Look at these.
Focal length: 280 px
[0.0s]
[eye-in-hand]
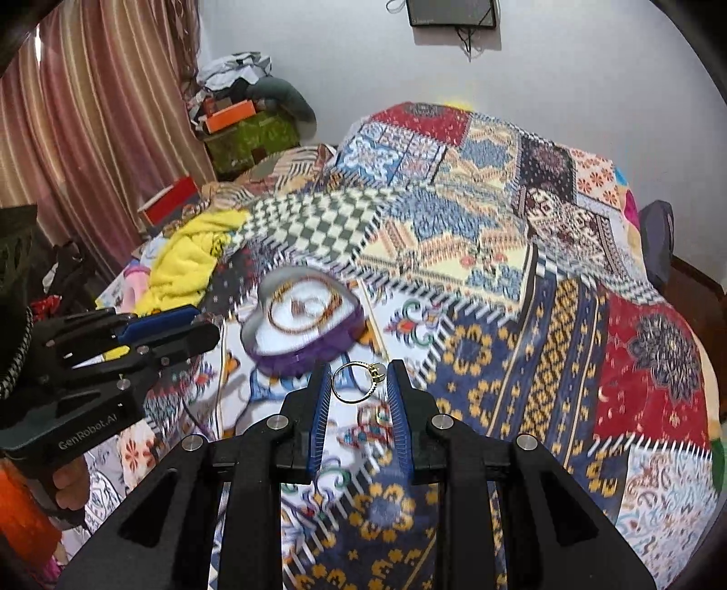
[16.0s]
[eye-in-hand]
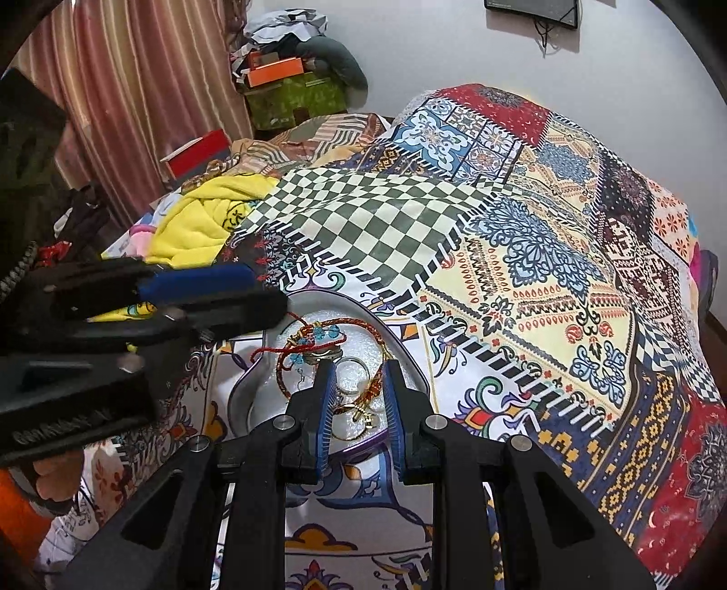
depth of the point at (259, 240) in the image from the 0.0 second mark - 32 cm
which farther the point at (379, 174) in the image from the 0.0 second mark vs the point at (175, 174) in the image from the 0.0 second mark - the point at (175, 174) in the image from the 0.0 second mark
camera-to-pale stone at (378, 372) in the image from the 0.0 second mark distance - 21 cm
